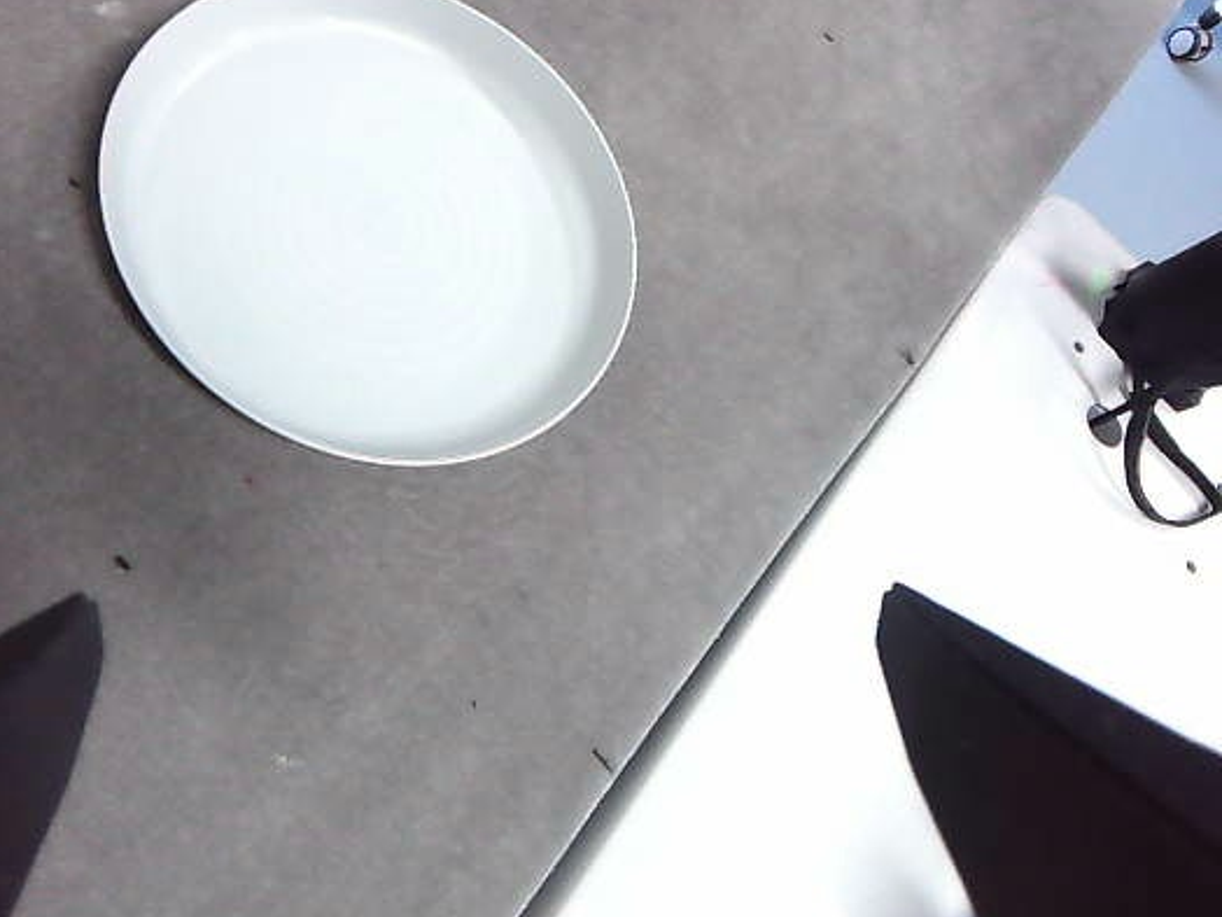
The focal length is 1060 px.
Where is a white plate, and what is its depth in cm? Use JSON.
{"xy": [364, 211], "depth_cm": 37.2}
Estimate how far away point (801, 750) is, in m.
0.37
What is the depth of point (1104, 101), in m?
0.57
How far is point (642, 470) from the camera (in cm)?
38.2
